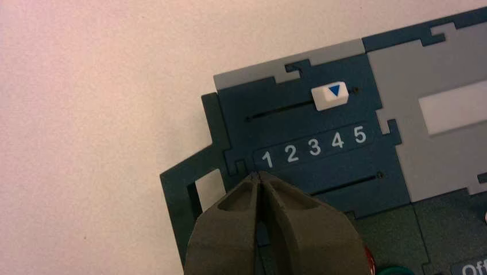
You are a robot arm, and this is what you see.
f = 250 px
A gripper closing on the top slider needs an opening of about 1.9 centimeters.
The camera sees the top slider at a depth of 14.1 centimeters.
